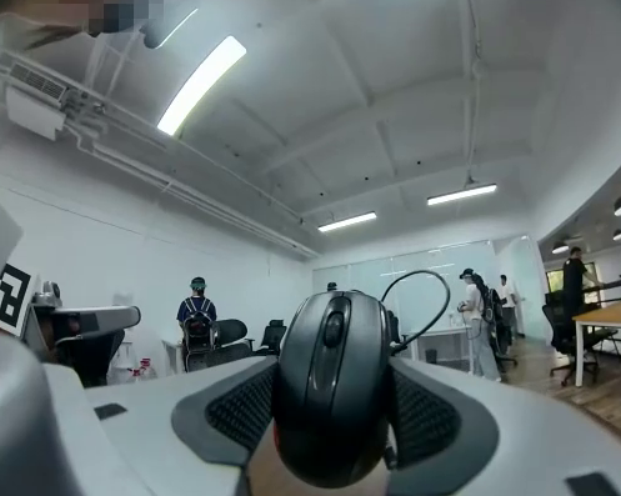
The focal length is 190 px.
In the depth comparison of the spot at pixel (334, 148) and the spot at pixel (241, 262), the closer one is the spot at pixel (334, 148).
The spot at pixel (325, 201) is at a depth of 13.9 ft.
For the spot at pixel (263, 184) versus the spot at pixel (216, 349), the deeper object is the spot at pixel (263, 184).
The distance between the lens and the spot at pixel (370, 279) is 13.7 ft.
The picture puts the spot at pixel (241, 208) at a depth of 12.1 ft.
